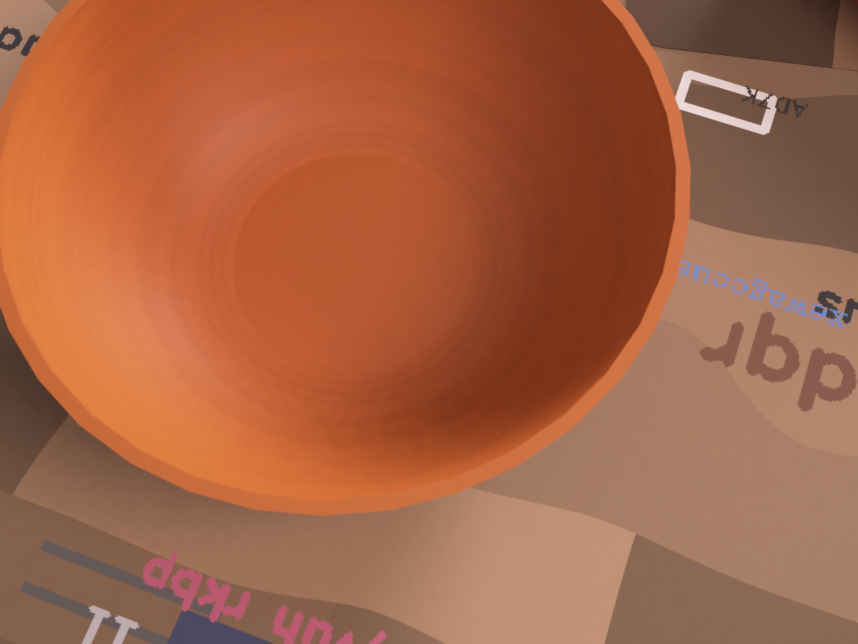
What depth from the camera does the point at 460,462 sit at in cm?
24.2

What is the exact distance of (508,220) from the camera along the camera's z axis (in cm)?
29.4

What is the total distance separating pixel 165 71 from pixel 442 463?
12.0 cm

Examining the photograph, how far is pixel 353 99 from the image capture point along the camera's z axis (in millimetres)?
304

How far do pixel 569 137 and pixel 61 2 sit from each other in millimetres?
149

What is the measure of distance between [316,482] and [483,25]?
0.121 m

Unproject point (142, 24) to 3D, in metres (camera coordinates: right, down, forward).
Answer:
(-0.068, -0.070, 0.278)

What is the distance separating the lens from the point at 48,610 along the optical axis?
0.267 meters

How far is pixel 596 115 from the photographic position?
0.276m

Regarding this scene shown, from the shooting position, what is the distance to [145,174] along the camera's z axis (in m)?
0.287

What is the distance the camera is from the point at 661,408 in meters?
0.282

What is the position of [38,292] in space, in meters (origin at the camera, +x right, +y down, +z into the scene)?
(-0.083, -0.006, 0.250)

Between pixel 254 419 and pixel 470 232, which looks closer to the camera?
pixel 254 419

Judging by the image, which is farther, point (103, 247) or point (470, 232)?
point (470, 232)

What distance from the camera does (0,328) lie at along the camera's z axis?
29.2cm

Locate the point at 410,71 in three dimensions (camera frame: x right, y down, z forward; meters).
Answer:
(-0.005, -0.064, 0.301)

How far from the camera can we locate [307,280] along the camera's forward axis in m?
0.291

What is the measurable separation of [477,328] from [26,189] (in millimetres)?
108

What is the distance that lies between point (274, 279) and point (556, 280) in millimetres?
70

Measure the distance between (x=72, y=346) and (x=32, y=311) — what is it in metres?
0.012
